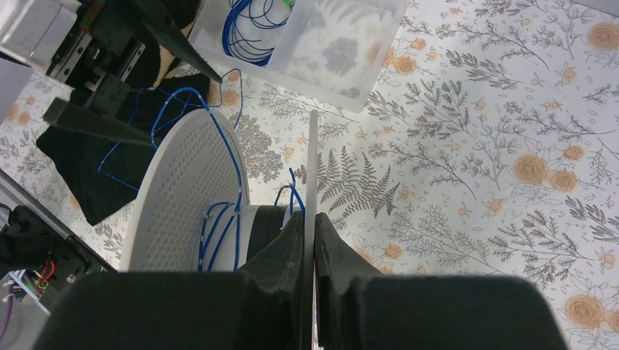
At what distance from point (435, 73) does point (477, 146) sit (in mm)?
122

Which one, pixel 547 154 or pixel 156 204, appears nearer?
pixel 156 204

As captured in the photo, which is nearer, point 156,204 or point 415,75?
point 156,204

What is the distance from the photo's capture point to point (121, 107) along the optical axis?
52.9 cm

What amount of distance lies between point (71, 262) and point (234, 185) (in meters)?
0.51

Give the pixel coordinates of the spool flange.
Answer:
(312, 168)

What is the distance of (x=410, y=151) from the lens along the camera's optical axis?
17.72 inches

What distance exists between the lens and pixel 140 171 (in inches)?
20.31

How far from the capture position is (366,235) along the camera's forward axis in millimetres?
448

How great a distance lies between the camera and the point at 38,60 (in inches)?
7.84

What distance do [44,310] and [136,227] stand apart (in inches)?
25.00

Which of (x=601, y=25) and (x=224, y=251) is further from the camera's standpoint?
(x=601, y=25)

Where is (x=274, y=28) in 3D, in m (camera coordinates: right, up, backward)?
(-0.063, 0.247, -0.517)

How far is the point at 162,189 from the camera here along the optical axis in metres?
0.13

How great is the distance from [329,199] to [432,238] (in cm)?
15.2

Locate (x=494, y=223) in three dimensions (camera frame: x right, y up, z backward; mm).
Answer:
(241, -59, -415)

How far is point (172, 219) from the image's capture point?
140 millimetres

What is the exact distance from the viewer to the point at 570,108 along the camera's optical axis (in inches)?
16.23
